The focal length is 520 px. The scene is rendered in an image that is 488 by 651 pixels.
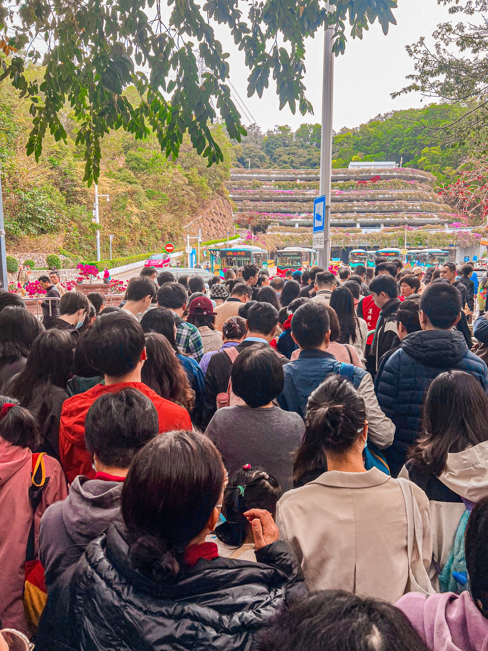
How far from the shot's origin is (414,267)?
963 cm

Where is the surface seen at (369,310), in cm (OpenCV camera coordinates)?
(146, -18, 606)

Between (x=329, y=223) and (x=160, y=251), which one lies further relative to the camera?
(x=160, y=251)

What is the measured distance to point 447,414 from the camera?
2.09 metres

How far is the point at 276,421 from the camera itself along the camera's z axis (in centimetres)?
237

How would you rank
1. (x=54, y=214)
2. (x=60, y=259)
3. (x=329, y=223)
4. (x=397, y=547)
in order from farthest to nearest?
1. (x=60, y=259)
2. (x=54, y=214)
3. (x=329, y=223)
4. (x=397, y=547)

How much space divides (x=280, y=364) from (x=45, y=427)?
3.94ft

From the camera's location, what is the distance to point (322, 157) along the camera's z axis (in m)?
7.54

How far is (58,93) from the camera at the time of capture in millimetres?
4414

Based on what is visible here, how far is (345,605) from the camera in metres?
0.84

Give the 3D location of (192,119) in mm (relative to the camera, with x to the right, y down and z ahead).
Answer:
(-378, -1520, 3855)

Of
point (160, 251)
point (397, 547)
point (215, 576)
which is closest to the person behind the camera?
point (215, 576)

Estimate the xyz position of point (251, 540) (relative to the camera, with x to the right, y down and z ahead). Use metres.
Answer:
(0.03, 0.72, 1.75)

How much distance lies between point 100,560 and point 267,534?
0.49 meters

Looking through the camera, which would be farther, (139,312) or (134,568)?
(139,312)

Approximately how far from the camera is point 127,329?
2.42m

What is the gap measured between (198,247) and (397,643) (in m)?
50.3

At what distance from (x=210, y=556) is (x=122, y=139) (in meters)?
62.3

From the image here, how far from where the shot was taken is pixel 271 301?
5.39 m

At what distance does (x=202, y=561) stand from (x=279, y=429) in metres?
1.20

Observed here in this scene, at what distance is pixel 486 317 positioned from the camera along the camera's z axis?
4.80 m

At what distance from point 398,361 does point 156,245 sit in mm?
57891

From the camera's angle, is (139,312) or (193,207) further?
(193,207)
